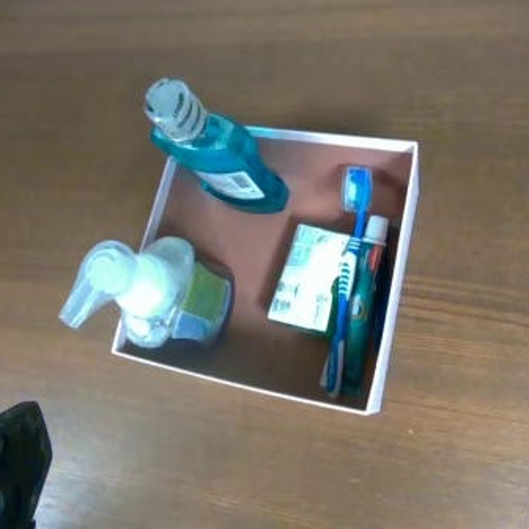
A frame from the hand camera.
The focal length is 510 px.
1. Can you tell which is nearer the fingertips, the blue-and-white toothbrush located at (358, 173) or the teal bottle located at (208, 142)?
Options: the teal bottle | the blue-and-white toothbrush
the teal bottle
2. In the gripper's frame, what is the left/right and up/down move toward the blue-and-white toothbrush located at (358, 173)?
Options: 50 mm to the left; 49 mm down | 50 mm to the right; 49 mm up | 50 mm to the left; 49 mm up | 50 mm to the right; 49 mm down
50 mm to the right; 49 mm down
